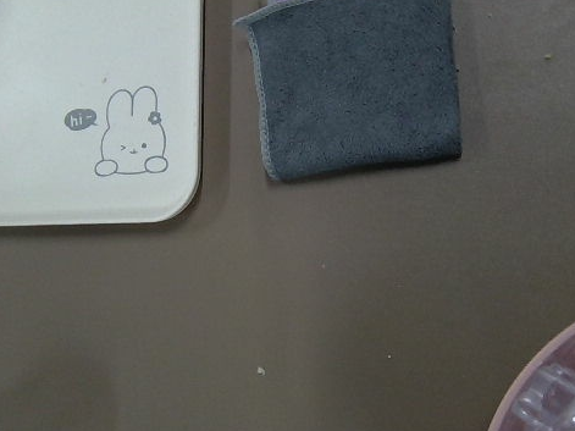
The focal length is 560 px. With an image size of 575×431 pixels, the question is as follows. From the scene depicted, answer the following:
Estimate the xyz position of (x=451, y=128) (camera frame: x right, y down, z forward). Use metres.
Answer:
(0.095, -0.050, 0.327)

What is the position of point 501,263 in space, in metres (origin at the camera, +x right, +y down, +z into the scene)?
(0.123, 0.027, 0.320)

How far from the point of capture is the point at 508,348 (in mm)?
314

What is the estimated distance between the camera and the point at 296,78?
0.365 m

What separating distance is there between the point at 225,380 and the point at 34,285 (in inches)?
6.66

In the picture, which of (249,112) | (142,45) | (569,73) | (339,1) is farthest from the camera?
(142,45)

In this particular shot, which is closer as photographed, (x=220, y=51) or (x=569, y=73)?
(x=569, y=73)

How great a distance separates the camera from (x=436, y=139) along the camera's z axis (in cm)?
32.9

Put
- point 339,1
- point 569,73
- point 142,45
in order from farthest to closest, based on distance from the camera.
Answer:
1. point 142,45
2. point 339,1
3. point 569,73

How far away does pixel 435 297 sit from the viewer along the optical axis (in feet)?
1.084

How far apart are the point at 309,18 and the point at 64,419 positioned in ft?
1.072

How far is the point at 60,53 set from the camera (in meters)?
0.441

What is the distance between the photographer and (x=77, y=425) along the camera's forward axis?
0.403 m

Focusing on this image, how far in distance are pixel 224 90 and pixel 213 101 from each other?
11 mm

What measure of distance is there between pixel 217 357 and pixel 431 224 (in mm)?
164

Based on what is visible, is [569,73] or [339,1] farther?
[339,1]

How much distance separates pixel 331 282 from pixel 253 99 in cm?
13.4

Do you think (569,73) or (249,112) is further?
(249,112)

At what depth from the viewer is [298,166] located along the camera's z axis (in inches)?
13.97

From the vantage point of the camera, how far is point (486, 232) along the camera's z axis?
1.065ft

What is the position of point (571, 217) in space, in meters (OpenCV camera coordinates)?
(0.159, 0.001, 0.310)

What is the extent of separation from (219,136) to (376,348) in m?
0.176

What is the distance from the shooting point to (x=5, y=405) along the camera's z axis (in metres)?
0.426
